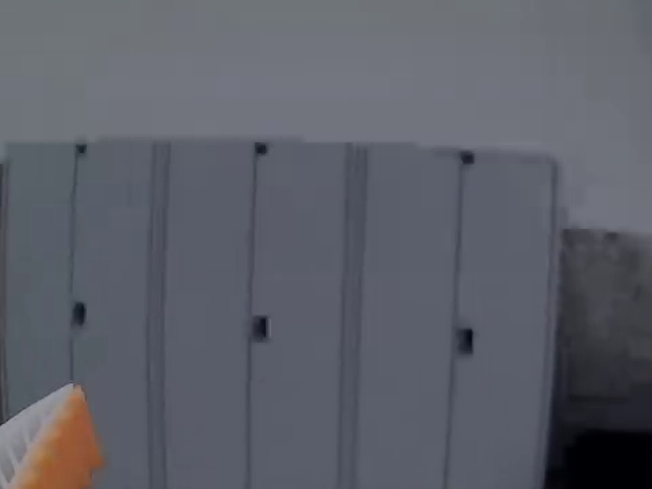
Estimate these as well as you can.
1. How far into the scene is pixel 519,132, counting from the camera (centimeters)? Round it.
379cm
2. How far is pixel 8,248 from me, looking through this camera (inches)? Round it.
154in
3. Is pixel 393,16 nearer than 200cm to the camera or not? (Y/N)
N
